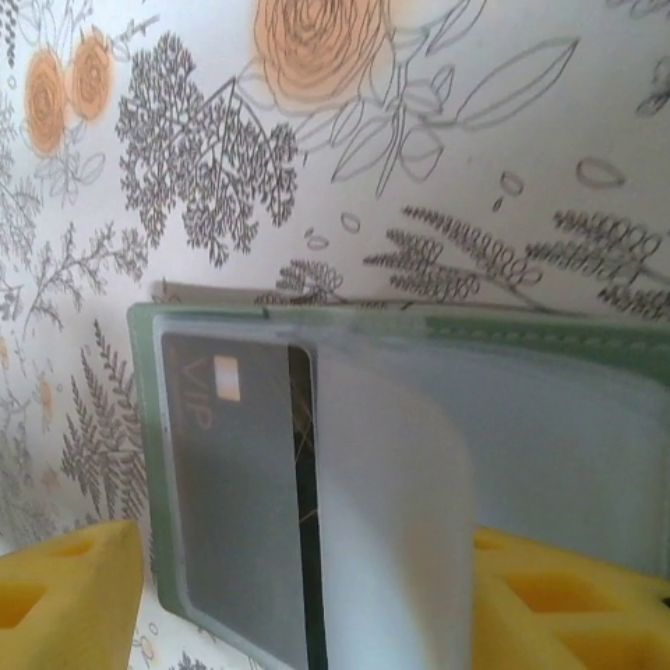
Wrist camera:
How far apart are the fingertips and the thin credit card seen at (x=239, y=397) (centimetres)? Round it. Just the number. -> 5
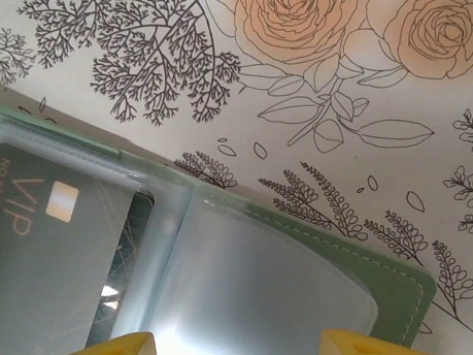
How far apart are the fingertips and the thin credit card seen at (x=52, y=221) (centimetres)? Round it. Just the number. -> 7
